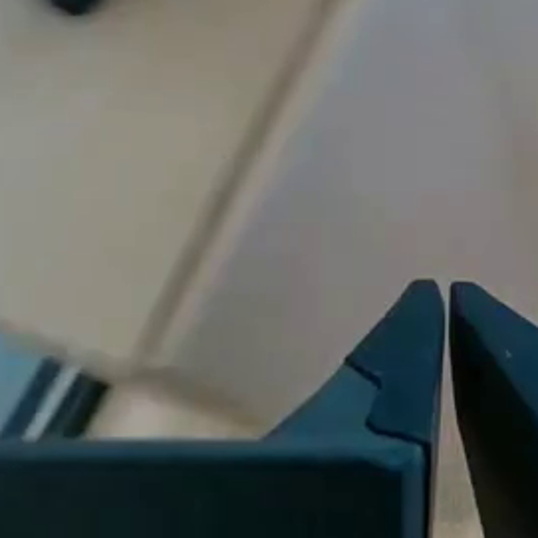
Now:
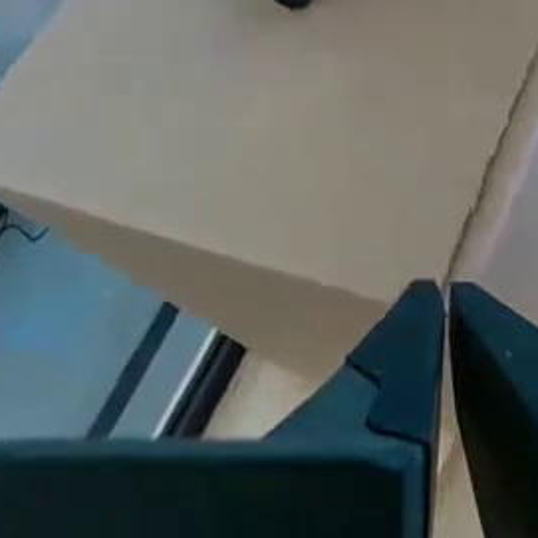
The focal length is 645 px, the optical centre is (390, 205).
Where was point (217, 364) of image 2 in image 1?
[77, 402]
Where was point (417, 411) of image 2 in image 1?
on the gripper
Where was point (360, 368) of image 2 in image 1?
on the gripper
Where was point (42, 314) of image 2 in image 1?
out of view
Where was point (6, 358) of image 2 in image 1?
out of view
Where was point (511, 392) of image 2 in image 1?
on the gripper
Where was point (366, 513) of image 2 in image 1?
on the gripper
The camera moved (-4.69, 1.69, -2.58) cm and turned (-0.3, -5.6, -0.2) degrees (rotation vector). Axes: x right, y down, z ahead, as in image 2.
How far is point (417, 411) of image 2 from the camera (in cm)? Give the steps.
Same point in image 1: it moves with the camera, so can't triangulate
Depth ≈ 6.3 cm
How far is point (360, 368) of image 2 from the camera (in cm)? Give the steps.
Same point in image 1: it moves with the camera, so can't triangulate
Depth ≈ 7.3 cm
